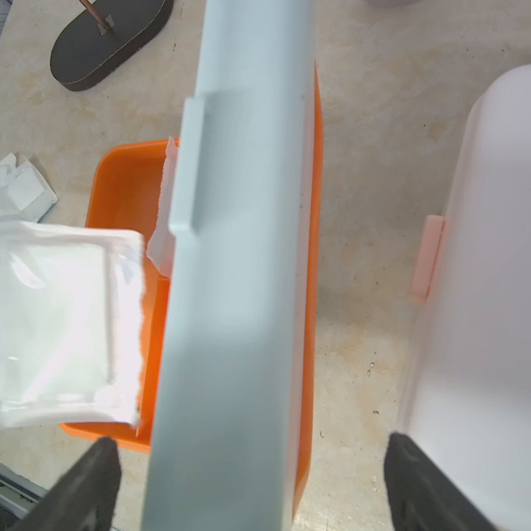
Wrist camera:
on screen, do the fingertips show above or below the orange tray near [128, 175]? below
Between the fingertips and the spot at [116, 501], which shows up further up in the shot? the fingertips
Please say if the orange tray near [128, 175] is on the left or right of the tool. left
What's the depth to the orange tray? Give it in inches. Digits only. 12.3
